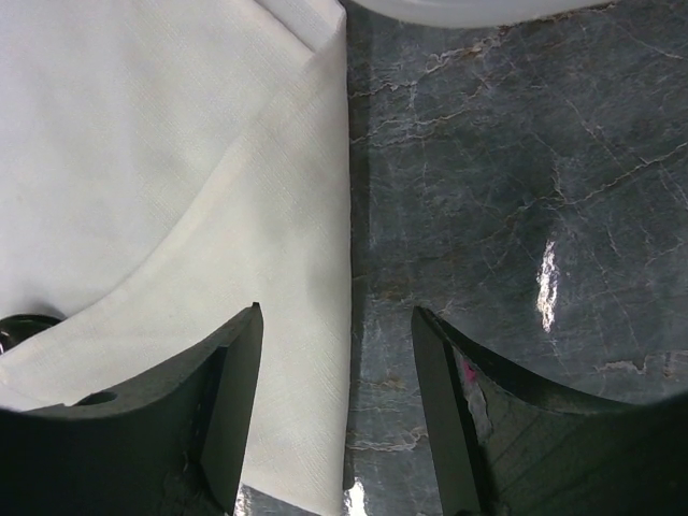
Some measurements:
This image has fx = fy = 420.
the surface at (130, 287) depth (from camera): 22.5 centimeters
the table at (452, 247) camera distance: 16.6 centimeters
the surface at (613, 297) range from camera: 15.0 centimeters
